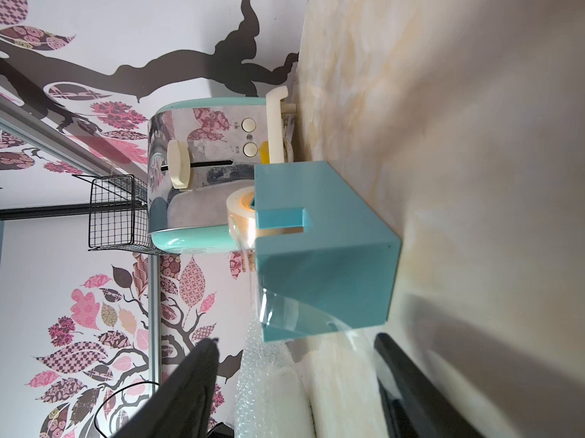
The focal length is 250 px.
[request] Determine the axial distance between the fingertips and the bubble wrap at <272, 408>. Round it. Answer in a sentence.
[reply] Measured along the approach axis, the fingertips are short of the bubble wrap at <272, 408> by 12cm.
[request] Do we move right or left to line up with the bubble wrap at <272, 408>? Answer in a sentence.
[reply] With respect to the fingers, the bubble wrap at <272, 408> is located on the left.
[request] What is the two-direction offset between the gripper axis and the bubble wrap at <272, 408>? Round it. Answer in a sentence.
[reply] The sideways and vertical offset from the gripper's axis to the bubble wrap at <272, 408> is 3cm left and 28cm down.
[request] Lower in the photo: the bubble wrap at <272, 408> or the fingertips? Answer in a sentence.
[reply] In the photo, the bubble wrap at <272, 408> appears lower than the fingertips.
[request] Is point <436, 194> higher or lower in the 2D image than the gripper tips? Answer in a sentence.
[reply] Point <436, 194> is higher in the 2D image.
